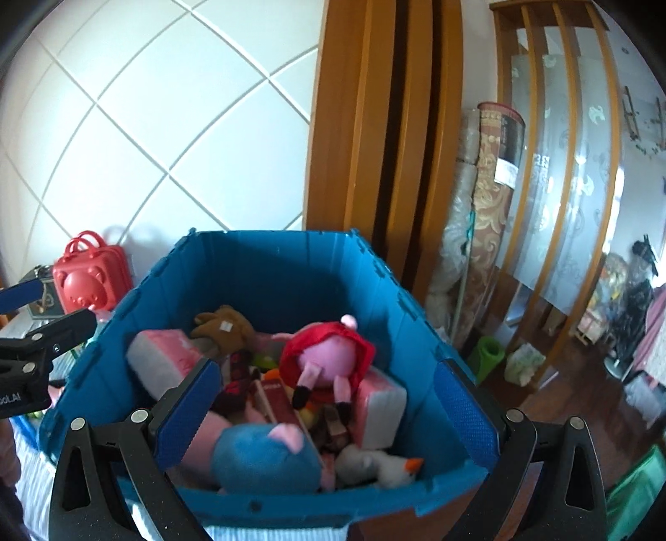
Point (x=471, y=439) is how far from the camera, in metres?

0.067

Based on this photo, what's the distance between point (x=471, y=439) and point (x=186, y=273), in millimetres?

526

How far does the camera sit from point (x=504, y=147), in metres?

0.735

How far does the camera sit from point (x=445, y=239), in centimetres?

86.7

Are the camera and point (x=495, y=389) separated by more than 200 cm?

no

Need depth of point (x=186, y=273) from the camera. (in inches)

18.1

